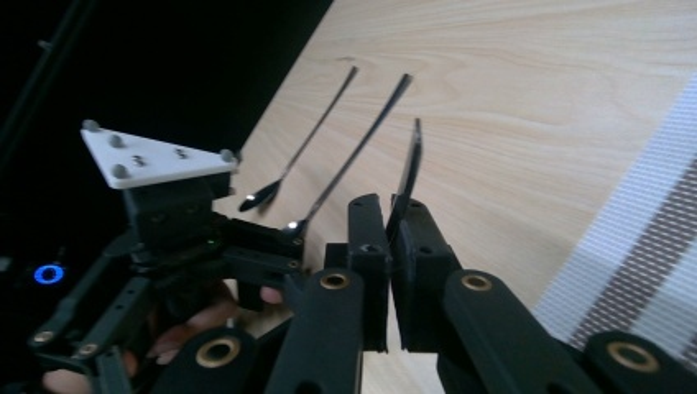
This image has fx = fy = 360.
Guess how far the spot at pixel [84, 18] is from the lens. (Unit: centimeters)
85.7
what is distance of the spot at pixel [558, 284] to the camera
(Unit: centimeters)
12.3
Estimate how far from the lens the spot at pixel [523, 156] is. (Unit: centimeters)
15.8
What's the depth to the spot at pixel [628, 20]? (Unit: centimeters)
14.8
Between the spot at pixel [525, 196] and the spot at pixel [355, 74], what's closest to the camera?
spot at pixel [525, 196]
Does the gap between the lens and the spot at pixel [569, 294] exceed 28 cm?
No.
